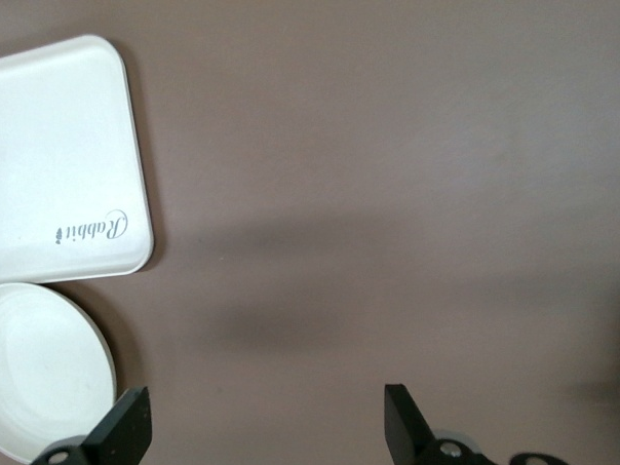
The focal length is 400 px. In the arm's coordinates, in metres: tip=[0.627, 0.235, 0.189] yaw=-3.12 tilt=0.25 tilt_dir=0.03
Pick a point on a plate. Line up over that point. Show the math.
Plate: pixel (39, 375)
Where the gripper would land: (332, 291)
Gap right in the image ≈ -0.321 m
Gap up in the image ≈ -0.106 m
Image right, in the arm's axes = (cos(yaw), sin(yaw)) = (cos(-3.12), sin(-3.12)) = (-1.000, -0.022)
Image up, in the arm's axes = (-sin(yaw), cos(yaw)) = (0.022, -1.000)
Move = gap right × image right + gap up × image up = -0.321 × (-1.000, -0.022) + (-0.106) × (0.022, -1.000) = (0.319, 0.113) m
Goal = tip + move = (0.627, 0.235) + (0.319, 0.113) = (0.946, 0.348) m
Distance to move = √(0.319² + 0.113²) = 0.338 m
Lined up to begin with (within 0.02 m)? 0.338 ≥ 0.02, so no
